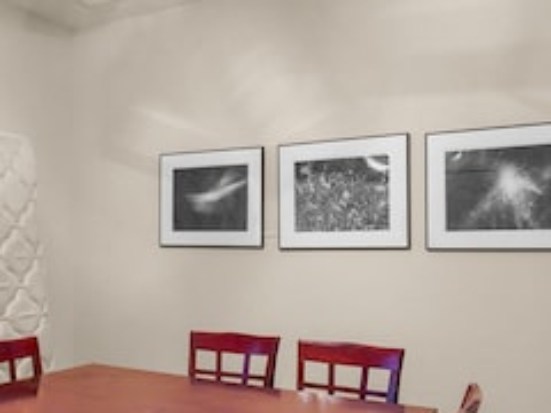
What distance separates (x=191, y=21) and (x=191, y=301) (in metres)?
1.51

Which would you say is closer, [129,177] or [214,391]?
[214,391]

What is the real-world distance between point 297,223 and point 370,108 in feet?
2.06

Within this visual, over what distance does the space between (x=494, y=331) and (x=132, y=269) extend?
73.9 inches

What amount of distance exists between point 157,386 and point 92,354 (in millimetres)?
1670

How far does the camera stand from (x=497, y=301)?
3.08m

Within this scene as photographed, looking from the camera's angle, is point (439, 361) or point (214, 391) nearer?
point (214, 391)

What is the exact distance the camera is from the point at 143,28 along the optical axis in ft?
12.8

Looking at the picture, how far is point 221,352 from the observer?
9.22ft

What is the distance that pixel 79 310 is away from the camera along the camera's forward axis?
156 inches

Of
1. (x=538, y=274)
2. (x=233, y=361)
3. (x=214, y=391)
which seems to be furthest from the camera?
(x=233, y=361)

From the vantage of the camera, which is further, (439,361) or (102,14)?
(102,14)

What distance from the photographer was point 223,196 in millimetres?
3600

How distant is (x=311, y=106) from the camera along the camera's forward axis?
11.4ft

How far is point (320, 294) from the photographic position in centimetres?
338

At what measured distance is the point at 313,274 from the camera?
11.2 ft

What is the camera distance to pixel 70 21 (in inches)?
156

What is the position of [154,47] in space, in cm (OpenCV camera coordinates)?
(-69, -89, 386)

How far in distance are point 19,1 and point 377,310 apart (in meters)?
2.44

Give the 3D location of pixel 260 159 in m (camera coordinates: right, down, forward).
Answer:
(-0.10, -0.23, 3.53)

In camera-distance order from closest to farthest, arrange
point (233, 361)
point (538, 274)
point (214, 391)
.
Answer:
point (214, 391) → point (538, 274) → point (233, 361)

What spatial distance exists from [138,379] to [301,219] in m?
1.28

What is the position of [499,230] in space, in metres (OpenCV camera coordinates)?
(0.89, 0.11, 3.08)
